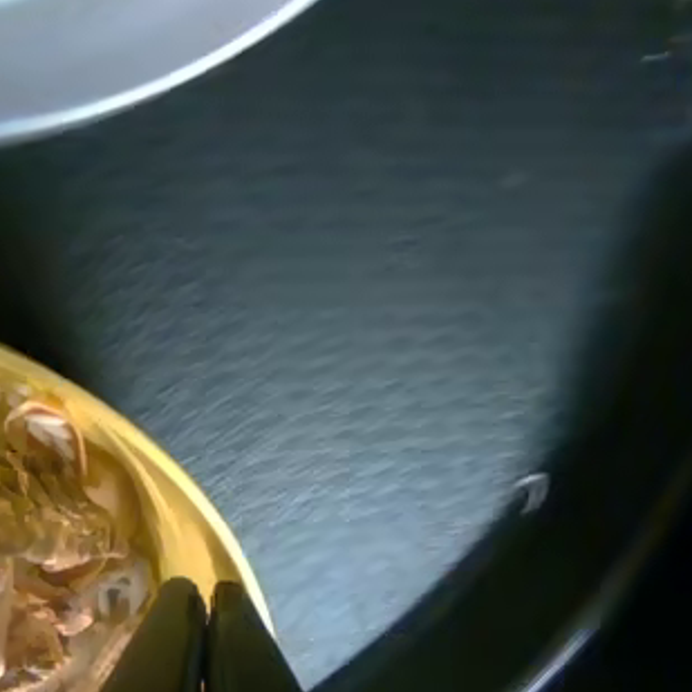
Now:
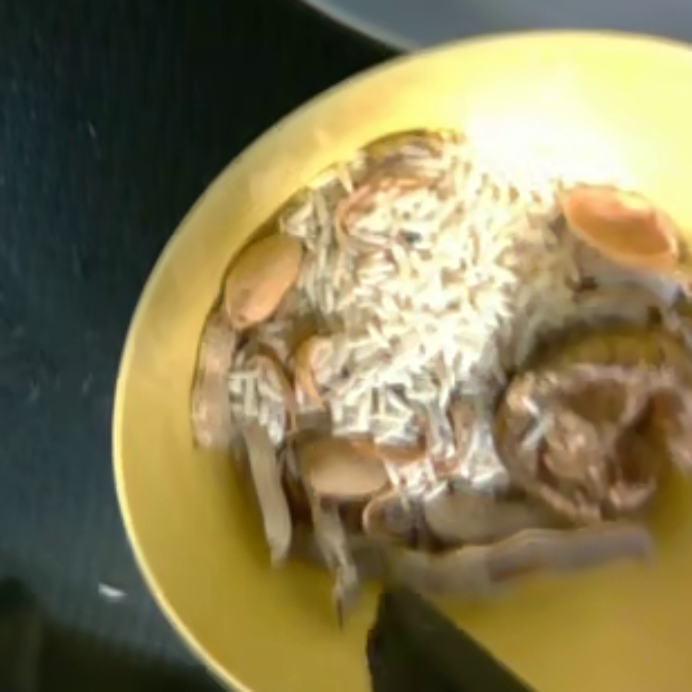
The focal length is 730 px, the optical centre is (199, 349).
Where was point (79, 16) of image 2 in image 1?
out of view
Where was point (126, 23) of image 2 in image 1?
out of view
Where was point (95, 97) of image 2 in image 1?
out of view
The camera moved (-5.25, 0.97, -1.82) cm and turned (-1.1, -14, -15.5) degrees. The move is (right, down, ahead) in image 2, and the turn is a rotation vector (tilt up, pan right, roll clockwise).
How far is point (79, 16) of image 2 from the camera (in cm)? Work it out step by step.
In image 1: out of view, so can't triangulate
Estimated depth ≈ 14.1 cm
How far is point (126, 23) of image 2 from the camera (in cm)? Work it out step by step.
In image 1: out of view, so can't triangulate
Estimated depth ≈ 14.1 cm
